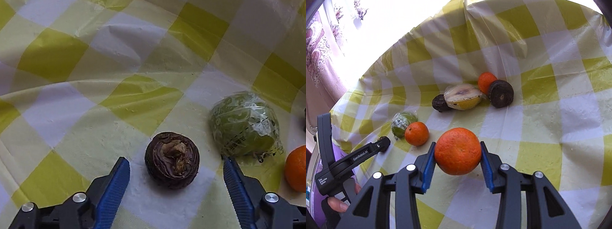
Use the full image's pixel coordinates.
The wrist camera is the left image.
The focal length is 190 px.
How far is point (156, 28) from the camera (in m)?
0.183
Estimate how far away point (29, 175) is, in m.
0.103
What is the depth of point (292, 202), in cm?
12.6
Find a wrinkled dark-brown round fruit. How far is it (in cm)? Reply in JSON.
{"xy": [172, 160], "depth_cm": 11.4}
